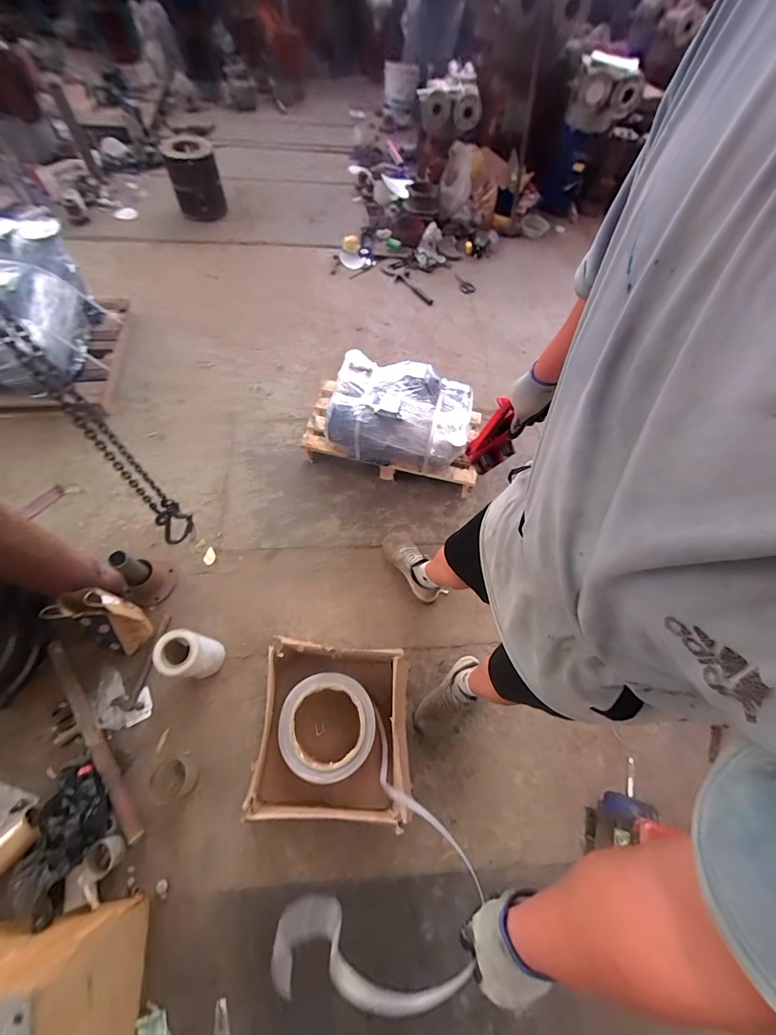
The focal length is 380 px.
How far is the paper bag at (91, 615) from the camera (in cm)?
121.3
